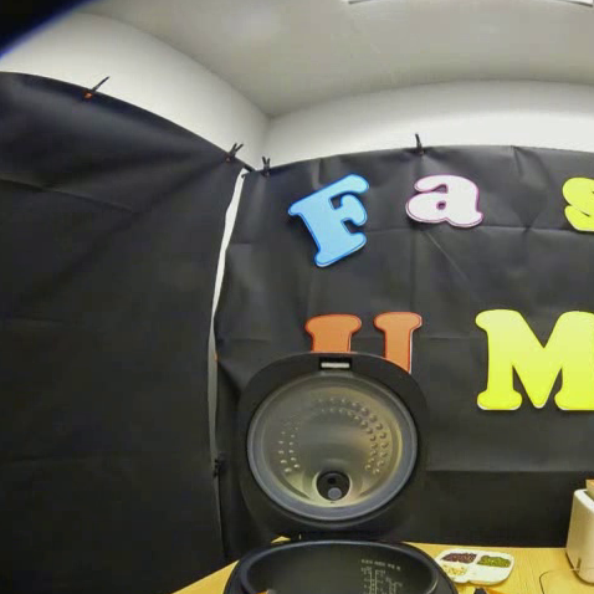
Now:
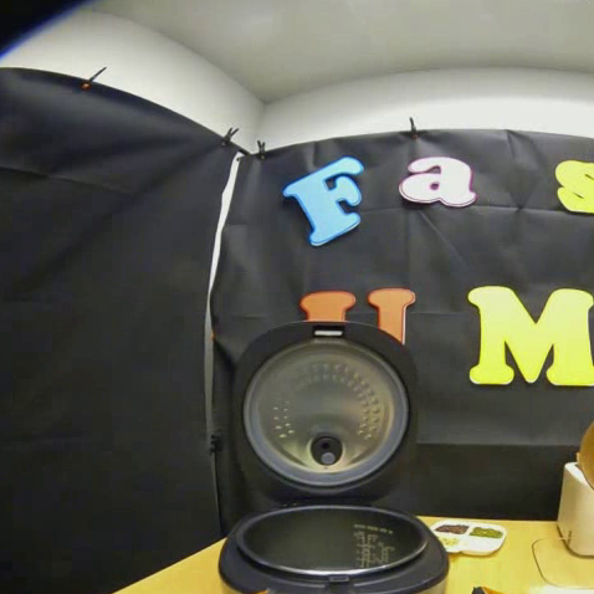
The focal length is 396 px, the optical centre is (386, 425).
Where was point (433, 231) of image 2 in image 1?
[439, 252]
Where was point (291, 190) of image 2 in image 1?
[296, 209]
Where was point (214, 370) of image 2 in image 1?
[218, 393]
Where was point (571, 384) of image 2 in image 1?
[579, 409]
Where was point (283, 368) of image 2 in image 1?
[289, 400]
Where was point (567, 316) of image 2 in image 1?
[575, 338]
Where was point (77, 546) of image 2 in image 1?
[79, 567]
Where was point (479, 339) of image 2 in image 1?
[486, 364]
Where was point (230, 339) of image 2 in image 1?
[234, 363]
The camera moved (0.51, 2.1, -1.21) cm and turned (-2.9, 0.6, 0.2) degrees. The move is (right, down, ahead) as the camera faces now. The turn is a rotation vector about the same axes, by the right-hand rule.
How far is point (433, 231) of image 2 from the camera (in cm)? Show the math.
Match in image 1: (439, 252)
Lens distortion: too large to triangulate
Estimated depth: about 97.2 cm
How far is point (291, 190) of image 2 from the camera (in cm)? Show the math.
Match in image 1: (296, 209)
Lens distortion: too large to triangulate
Estimated depth: about 104.2 cm
